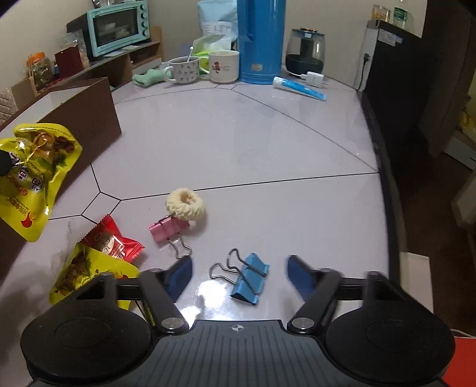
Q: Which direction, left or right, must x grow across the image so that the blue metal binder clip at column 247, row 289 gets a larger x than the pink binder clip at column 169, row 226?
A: right
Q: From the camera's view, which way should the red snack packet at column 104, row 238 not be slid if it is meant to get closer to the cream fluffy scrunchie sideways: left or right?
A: left
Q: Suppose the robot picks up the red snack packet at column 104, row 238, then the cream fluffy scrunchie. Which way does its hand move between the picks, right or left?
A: right
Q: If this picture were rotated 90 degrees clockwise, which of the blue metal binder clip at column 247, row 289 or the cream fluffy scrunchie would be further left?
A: the blue metal binder clip
